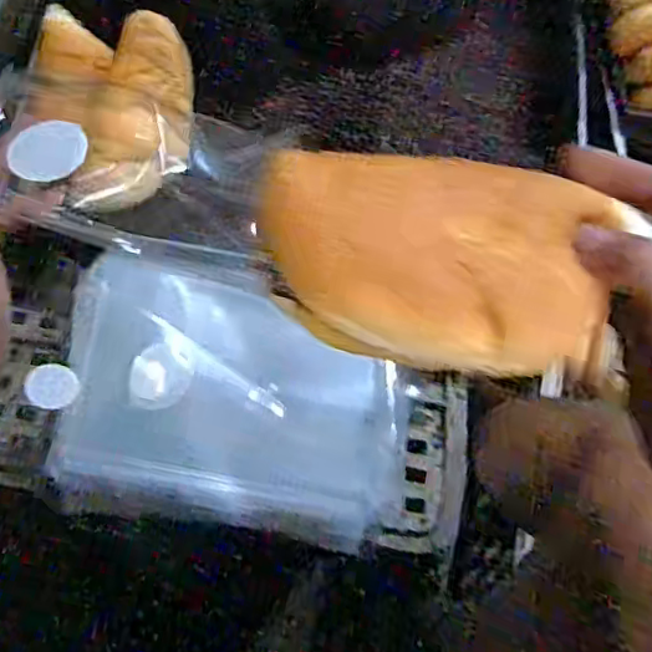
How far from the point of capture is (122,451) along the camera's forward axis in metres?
0.503

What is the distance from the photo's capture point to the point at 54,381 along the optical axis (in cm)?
48.5

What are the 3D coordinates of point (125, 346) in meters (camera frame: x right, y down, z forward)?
(-0.148, 0.013, 0.506)

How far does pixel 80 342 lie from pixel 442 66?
1.390ft

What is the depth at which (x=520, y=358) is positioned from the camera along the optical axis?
0.872 feet

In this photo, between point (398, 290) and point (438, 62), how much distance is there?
1.559 feet

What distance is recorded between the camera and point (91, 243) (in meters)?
0.501

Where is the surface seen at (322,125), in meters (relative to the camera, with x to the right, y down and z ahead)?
(-0.006, -0.190, 0.646)

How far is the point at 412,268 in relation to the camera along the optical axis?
26.3 centimetres

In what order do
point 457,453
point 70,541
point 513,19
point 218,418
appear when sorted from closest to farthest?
point 70,541 → point 218,418 → point 457,453 → point 513,19

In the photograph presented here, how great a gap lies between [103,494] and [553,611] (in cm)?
27.6

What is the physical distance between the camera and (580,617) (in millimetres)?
455

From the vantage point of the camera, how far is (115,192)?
50.3cm

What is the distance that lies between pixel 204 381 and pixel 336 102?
302 millimetres

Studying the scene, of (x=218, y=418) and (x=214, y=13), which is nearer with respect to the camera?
(x=218, y=418)

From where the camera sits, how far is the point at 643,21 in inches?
28.61

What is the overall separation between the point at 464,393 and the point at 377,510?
0.126 m

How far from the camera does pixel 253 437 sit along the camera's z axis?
526 mm

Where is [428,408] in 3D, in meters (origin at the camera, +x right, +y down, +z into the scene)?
(0.072, 0.057, 0.597)

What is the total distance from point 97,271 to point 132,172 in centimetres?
7.9

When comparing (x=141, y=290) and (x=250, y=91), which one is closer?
(x=141, y=290)

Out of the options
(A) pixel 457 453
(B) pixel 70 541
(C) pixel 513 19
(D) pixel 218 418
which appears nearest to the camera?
(B) pixel 70 541

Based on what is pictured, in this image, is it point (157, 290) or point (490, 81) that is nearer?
point (157, 290)
